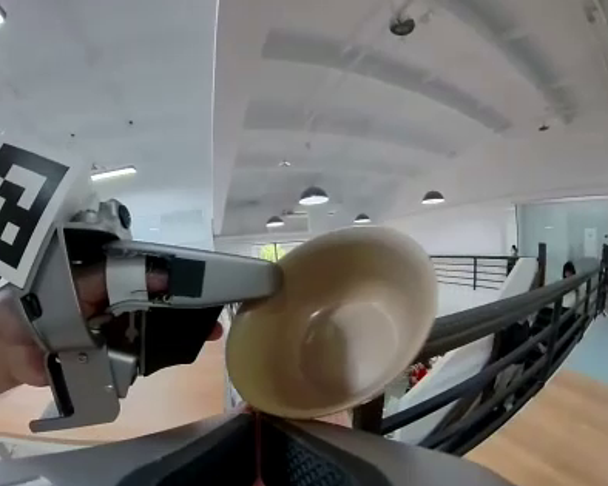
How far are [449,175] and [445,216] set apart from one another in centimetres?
113.2

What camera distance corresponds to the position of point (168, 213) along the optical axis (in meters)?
4.58

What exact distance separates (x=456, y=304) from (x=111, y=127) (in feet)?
28.88

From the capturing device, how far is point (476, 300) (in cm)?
549.1

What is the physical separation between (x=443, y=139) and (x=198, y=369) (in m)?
6.47

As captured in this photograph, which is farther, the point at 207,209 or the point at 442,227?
the point at 442,227

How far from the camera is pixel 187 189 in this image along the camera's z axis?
16.655ft

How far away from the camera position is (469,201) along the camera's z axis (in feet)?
18.57

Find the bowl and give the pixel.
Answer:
(338, 320)

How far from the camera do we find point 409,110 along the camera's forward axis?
13.864 feet

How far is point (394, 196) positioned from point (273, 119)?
16.956 ft

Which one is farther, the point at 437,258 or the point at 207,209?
the point at 437,258

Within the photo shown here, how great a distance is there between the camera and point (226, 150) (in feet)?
6.55

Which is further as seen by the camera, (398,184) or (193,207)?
(398,184)

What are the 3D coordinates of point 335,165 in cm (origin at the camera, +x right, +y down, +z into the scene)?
(82.3, -196.9, 608.6)

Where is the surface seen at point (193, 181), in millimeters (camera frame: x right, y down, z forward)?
(-2397, -1468, 4904)

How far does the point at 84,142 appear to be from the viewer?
309.6cm

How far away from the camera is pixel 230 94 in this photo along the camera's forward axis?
129.3cm
